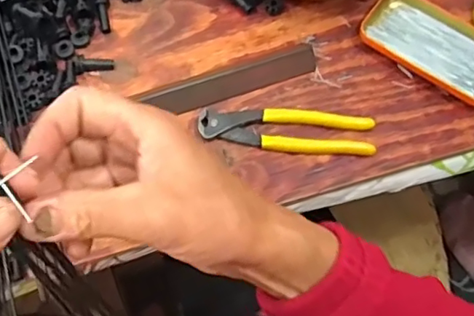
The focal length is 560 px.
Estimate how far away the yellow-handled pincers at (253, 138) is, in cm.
53.6
